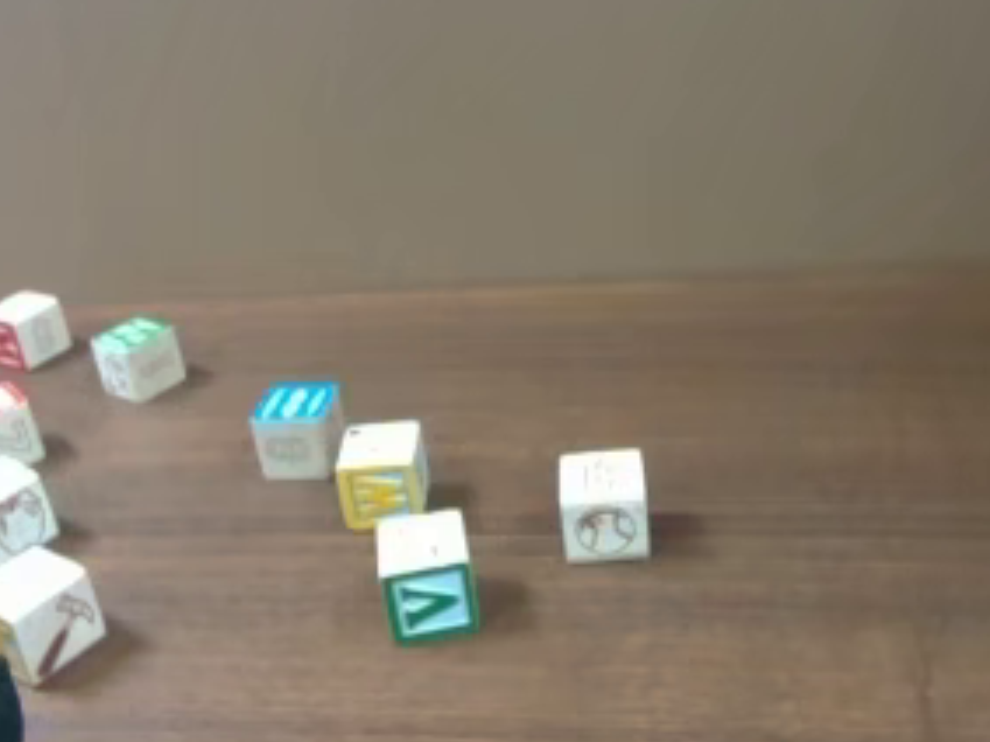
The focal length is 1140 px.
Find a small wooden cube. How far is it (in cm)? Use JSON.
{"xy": [36, 614], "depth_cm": 36.8}
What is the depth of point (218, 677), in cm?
37.0
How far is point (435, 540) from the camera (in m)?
0.377
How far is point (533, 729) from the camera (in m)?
0.337
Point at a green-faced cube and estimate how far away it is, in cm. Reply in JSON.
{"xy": [425, 575], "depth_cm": 36.9}
